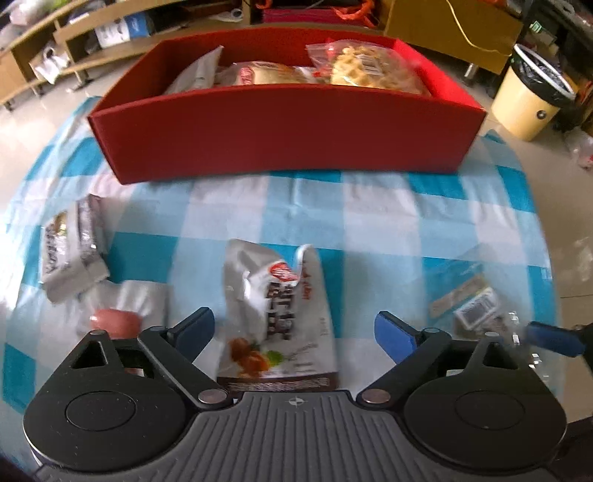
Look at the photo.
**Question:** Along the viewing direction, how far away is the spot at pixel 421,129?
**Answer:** 0.167 m, roughly.

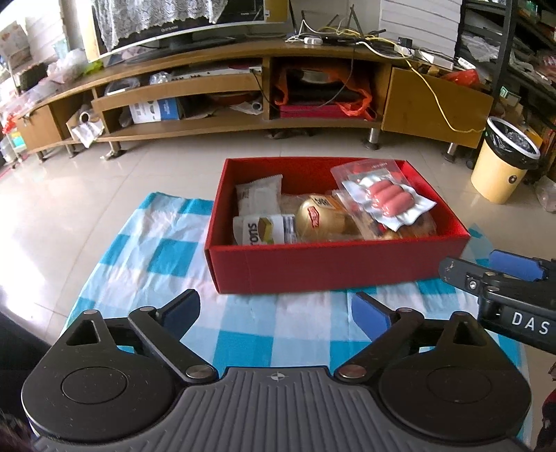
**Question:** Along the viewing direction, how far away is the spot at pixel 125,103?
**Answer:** 0.758 m, roughly.

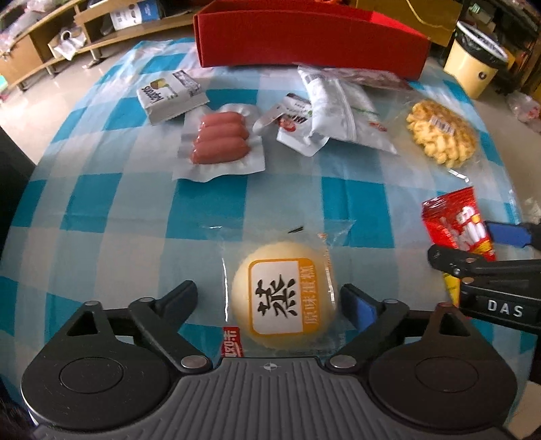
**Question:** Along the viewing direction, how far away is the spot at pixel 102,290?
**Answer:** 0.150 m, roughly.

